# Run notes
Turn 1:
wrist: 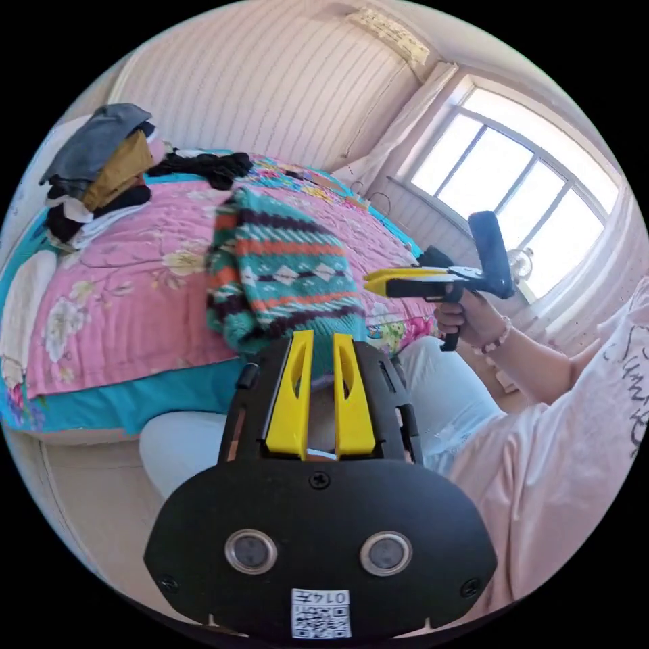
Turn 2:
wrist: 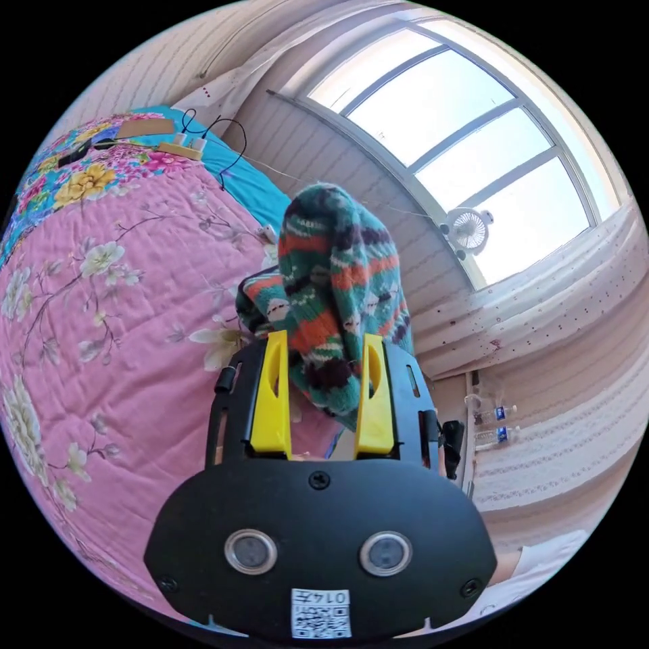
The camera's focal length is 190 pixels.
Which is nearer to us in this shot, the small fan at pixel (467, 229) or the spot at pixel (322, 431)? the spot at pixel (322, 431)
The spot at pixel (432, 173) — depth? 32.0in
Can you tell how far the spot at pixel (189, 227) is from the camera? 12.7in
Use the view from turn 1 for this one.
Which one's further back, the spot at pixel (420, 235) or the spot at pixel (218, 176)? the spot at pixel (420, 235)
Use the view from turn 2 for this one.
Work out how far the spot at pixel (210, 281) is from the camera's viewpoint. 12.8in
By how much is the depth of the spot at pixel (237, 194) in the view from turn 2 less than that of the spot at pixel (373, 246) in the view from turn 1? 12.0in
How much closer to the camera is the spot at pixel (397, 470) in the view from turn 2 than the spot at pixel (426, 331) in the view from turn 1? 23.2in
